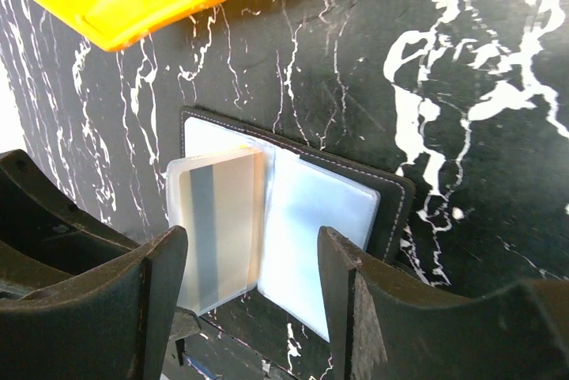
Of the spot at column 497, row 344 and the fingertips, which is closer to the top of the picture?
The fingertips are nearer the top of the picture than the spot at column 497, row 344.
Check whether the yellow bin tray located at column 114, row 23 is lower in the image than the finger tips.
No.
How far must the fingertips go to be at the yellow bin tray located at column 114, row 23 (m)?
0.150 metres, roughly.
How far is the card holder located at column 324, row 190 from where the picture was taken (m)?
The card holder located at column 324, row 190 sits about 0.167 metres away.
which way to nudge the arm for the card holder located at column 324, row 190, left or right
Hmm, right.
